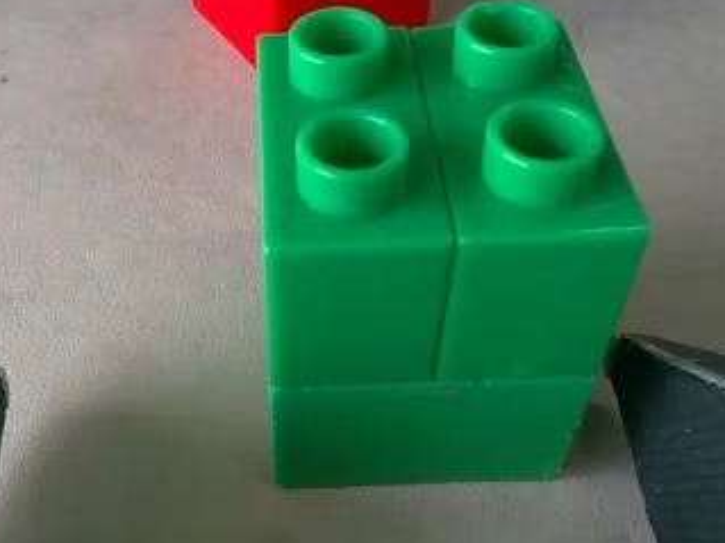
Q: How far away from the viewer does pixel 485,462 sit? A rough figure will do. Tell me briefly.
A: Roughly 98 mm.
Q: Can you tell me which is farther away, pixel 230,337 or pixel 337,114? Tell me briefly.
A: Pixel 230,337, by depth.
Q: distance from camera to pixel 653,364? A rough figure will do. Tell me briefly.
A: I'd say 92 mm.
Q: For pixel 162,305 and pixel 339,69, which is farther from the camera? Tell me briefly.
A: Pixel 162,305, it's more distant.
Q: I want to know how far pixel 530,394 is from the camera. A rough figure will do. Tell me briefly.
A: Around 90 mm.
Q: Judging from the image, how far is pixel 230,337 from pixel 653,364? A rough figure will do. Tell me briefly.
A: Straight line: 49 mm.
